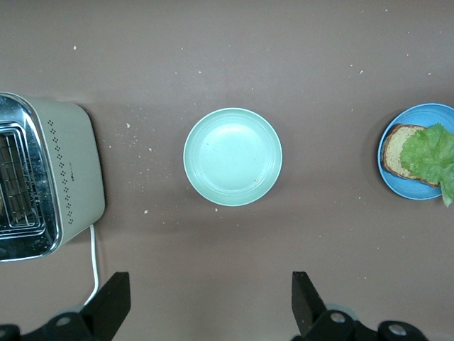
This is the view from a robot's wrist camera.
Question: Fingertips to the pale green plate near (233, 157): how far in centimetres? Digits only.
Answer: 41.6

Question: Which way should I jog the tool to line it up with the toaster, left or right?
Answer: left

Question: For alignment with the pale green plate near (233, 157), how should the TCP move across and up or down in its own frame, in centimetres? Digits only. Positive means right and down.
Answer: 1.8, -6.0

